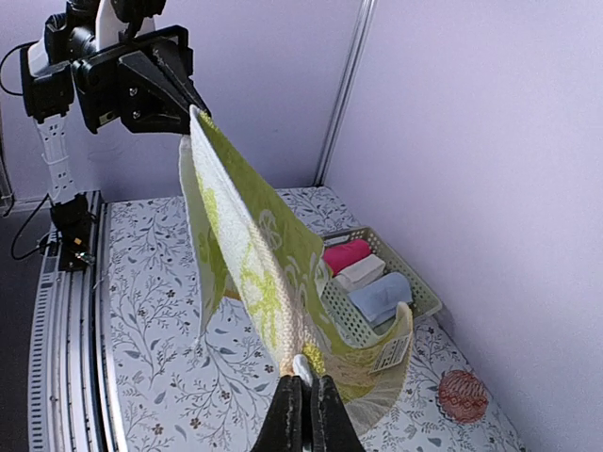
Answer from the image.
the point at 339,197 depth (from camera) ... 105 centimeters.
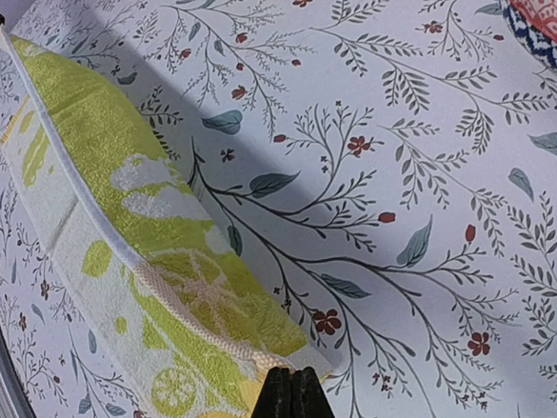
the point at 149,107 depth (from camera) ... 25 centimeters.
